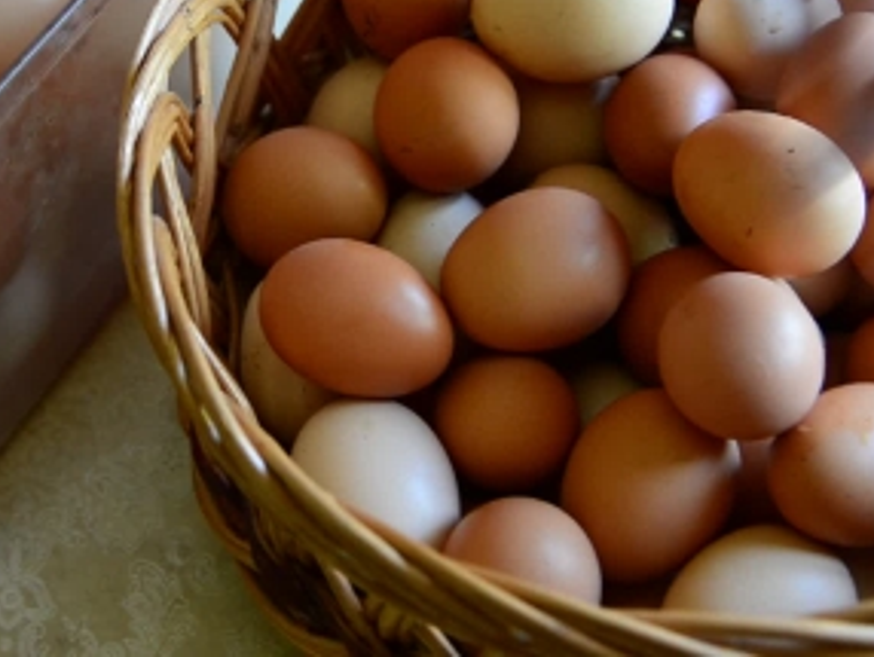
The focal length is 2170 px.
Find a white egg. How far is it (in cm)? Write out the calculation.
Pixel: (762, 576)
Edges: (673, 579), (851, 576)
Size in pixels = √((851 − 673)² + (579 − 576)²) = 178 px
Real size ≈ 4.8 cm
Distance = focal length × real size ÷ size in pixels = 2170 × 4.8 ÷ 178 = 58.5 cm
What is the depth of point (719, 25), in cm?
68.7
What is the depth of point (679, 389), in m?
0.606
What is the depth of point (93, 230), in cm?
74.7
